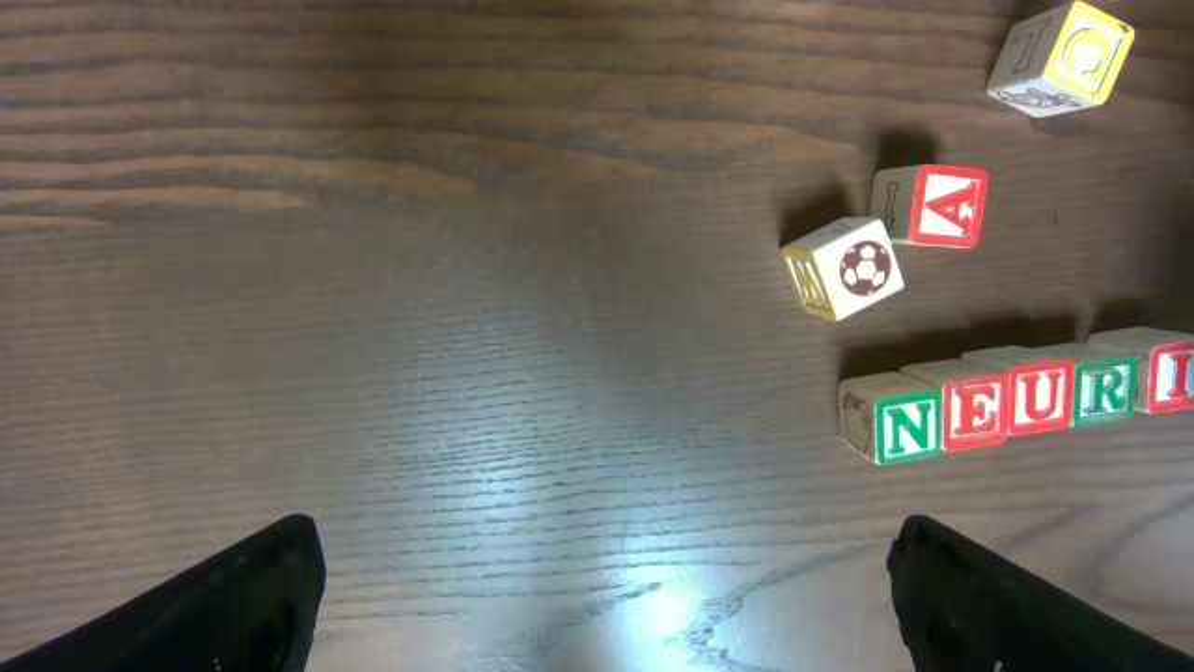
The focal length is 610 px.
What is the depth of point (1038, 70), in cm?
23.0
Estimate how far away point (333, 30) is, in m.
0.221
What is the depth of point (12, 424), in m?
0.231
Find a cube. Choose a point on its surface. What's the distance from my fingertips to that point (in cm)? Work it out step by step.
Where the fingertips would meet: pixel (595, 551), depth ≈ 9.5 cm
Cube: pixel (1064, 55), depth ≈ 22.7 cm
Ahead = object depth − fingertip depth = 22.7 − 9.5 = 13.2 cm
Right of the fingertips ≈ 17.6 cm
Down from the fingertips ≈ -14.0 cm
Distance = √(ahead² + right² + down²) = √(13.2² + 17.6² + (-14.0)²) = 26.1 cm
